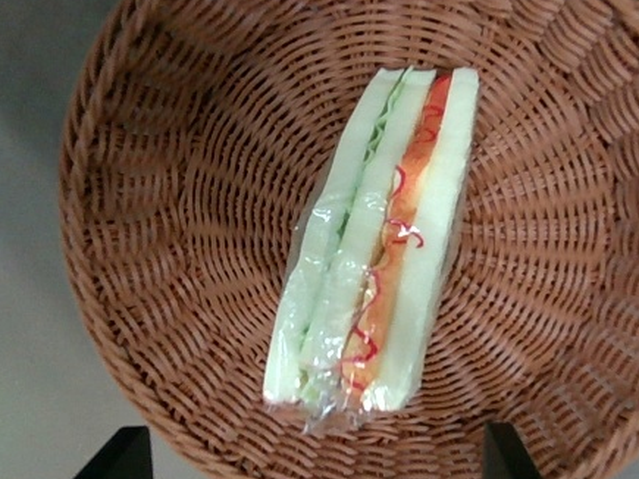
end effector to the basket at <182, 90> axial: 12.5 centimetres
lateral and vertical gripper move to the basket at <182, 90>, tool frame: left: 8.6 centimetres / up: 10.6 centimetres
